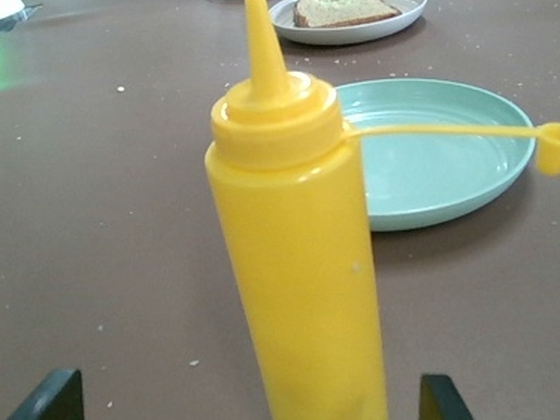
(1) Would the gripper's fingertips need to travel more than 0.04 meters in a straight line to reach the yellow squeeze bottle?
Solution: yep
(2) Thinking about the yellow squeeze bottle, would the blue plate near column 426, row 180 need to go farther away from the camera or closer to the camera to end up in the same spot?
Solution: closer
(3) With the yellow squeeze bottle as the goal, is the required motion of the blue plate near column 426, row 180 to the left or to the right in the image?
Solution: left
